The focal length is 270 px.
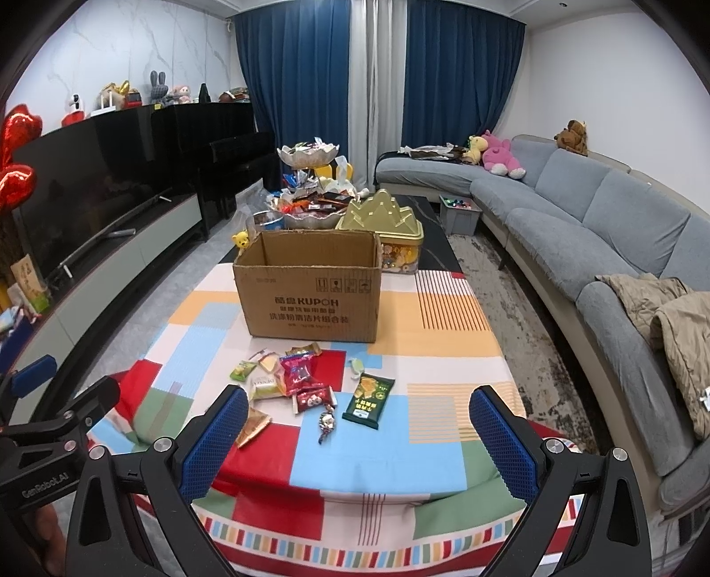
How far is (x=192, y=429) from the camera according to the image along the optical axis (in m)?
0.073

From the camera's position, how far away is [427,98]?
2096mm

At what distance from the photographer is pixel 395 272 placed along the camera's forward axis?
2.181ft

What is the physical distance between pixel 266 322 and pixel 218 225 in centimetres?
204.5

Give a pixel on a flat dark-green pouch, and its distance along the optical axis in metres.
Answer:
[369, 401], 0.374 metres

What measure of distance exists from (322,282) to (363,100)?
2.620 metres

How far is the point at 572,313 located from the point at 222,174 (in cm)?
240.0

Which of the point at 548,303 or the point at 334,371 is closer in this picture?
the point at 334,371

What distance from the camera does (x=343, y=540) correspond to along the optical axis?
251 mm

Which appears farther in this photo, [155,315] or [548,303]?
[155,315]

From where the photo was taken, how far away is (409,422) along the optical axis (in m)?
0.357

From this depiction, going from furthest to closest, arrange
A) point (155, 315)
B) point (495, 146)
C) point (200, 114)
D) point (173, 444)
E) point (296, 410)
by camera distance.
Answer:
point (495, 146)
point (200, 114)
point (155, 315)
point (296, 410)
point (173, 444)

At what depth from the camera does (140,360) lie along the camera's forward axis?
1.365 ft

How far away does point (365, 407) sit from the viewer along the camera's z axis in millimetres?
365

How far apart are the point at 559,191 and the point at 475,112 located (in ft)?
4.407

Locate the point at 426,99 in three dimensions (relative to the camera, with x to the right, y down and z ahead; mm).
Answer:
(673, -2057, 2097)

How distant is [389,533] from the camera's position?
10.02 inches

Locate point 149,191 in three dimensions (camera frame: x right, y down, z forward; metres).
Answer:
(-1.464, -0.796, 1.367)
